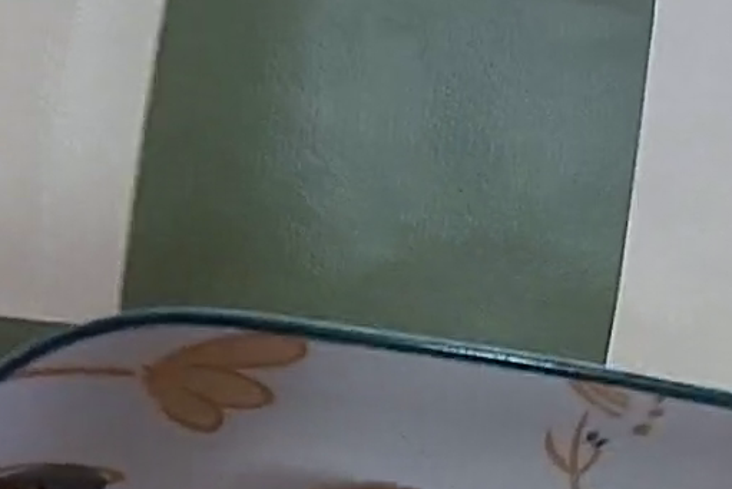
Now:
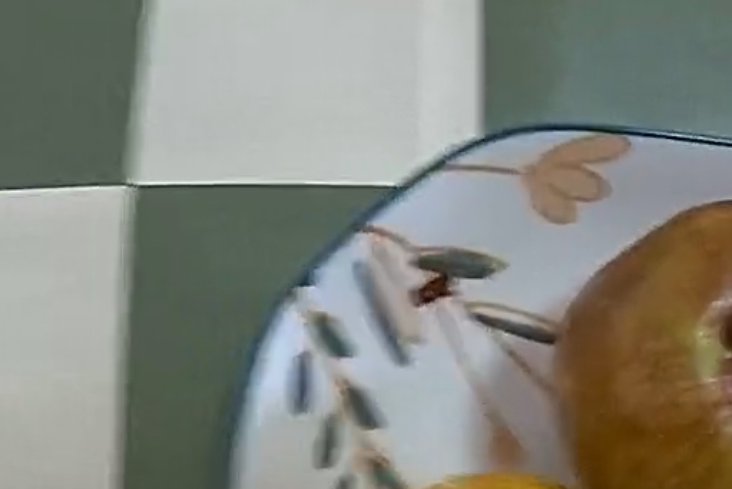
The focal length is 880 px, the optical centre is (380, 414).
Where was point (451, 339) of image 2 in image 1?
out of view
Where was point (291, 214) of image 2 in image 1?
out of view
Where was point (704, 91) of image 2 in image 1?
[487, 193]
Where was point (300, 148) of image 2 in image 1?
out of view
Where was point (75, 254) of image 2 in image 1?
out of view
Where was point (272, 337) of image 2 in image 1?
out of view
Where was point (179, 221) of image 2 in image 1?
out of view
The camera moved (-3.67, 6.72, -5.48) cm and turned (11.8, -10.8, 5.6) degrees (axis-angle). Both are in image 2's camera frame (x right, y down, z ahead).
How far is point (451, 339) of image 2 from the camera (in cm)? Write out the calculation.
Same point in image 1: out of view, so can't triangulate
Depth by eye ≈ 17.9 cm
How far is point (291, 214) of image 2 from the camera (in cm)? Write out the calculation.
Same point in image 1: out of view, so can't triangulate
Depth by eye ≈ 19.2 cm
